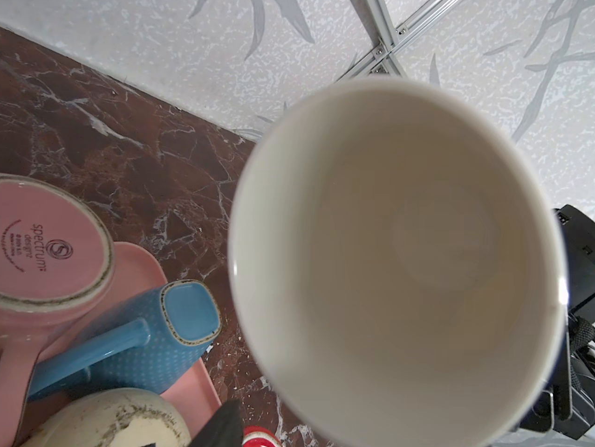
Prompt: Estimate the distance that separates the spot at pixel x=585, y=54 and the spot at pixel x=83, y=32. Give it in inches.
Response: 33.7

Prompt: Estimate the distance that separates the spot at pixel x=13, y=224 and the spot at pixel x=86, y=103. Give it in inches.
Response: 12.4

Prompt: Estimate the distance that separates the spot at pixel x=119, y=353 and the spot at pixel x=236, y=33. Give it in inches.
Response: 20.5

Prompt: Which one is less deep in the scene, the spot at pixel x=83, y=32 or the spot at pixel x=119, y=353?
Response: spot at pixel x=119, y=353

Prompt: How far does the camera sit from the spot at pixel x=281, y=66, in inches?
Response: 26.9

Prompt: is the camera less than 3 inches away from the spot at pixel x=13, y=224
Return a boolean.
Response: false

